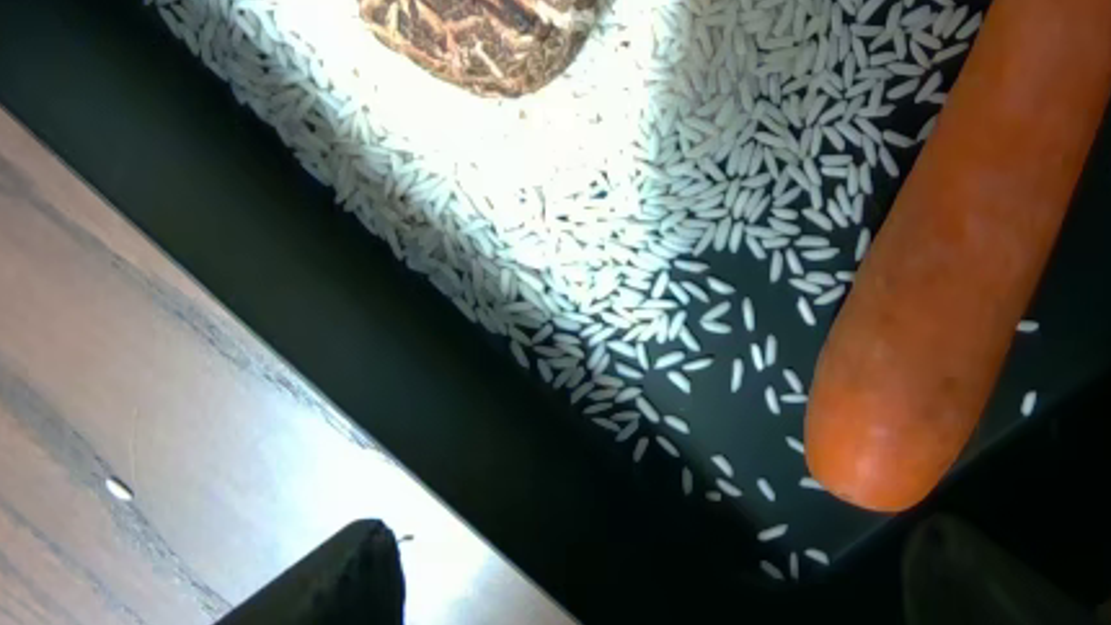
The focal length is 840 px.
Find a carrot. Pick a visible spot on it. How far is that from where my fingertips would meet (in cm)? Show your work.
Where the fingertips would meet: pixel (646, 562), depth ~ 9.5 cm
Carrot: pixel (915, 349), depth ~ 14.4 cm
Forward = object depth - fingertip depth = 14.4 - 9.5 = 4.9 cm
Right of the fingertips ~ 4.6 cm
Down from the fingertips ~ -1.9 cm
Straight-line distance = sqrt(forward**2 + right**2 + down**2) = sqrt(4.9**2 + 4.6**2 + (-1.9)**2) = 7.0 cm
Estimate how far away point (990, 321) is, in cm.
14.2
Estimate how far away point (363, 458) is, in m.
0.188
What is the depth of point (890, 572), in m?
0.180
